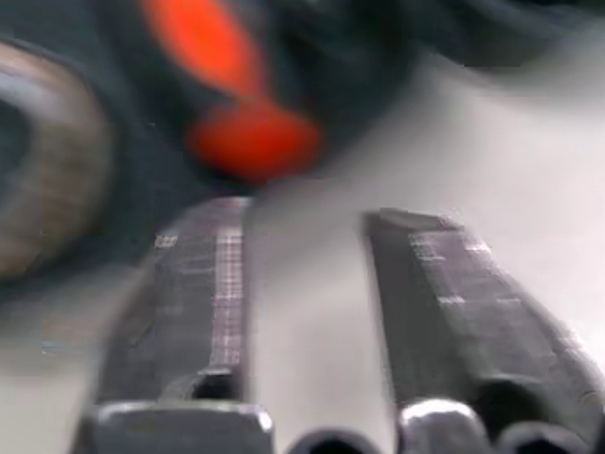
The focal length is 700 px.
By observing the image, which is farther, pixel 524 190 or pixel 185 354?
pixel 524 190

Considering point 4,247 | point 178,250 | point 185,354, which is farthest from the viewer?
point 4,247

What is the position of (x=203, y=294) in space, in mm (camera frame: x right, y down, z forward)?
(-10, 7, 73)

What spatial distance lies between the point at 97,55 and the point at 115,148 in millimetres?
21

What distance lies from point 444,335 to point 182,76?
3.36 inches

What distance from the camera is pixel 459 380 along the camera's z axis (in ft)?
0.223

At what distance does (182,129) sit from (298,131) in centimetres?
2.4

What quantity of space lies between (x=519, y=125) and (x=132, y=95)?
0.096 m

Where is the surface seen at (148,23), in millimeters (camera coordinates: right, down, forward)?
(-31, -41, 138)

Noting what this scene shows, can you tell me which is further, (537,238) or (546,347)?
(537,238)

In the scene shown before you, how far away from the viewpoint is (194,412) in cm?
5.7

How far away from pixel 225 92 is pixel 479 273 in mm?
74

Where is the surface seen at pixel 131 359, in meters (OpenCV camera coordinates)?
(-0.016, 0.012, 0.064)

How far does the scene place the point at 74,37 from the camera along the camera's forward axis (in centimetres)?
14.0

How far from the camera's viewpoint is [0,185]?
4.79 inches

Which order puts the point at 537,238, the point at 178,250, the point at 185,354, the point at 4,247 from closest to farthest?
the point at 185,354 → the point at 178,250 → the point at 4,247 → the point at 537,238

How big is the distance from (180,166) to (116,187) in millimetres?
14

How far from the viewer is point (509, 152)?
0.566ft

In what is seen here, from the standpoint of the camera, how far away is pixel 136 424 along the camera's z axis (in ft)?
0.181

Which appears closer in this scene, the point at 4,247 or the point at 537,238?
the point at 4,247

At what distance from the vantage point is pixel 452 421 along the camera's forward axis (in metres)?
0.058

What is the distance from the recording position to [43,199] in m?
0.125

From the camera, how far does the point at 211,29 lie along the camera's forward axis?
0.450 feet
